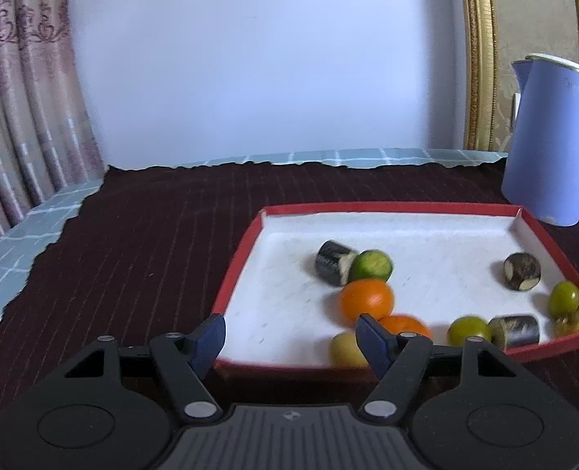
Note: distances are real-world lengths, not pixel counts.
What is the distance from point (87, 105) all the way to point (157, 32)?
16.05 inches

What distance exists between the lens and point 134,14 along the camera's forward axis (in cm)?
68.4

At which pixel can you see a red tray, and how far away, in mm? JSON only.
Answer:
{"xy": [389, 208], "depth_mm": 316}

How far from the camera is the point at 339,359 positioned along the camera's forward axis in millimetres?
185

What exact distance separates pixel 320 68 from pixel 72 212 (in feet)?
2.23

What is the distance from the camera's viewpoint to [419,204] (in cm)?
31.0

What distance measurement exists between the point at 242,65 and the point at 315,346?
0.78m

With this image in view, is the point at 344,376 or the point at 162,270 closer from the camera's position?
the point at 344,376

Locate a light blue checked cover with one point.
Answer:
(16,252)

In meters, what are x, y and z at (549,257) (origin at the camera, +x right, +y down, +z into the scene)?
(0.269, 0.020, 0.232)

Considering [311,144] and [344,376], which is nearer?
[344,376]

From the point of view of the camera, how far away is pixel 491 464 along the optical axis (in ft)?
0.11

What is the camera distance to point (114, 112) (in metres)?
0.89

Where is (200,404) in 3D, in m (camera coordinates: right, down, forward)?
(-0.021, 0.039, 0.061)

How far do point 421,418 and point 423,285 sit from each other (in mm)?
224

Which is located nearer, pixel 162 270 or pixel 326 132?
pixel 162 270

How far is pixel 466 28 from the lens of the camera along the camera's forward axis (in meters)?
0.49

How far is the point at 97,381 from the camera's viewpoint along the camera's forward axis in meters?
0.06

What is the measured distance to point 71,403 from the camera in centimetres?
5.2
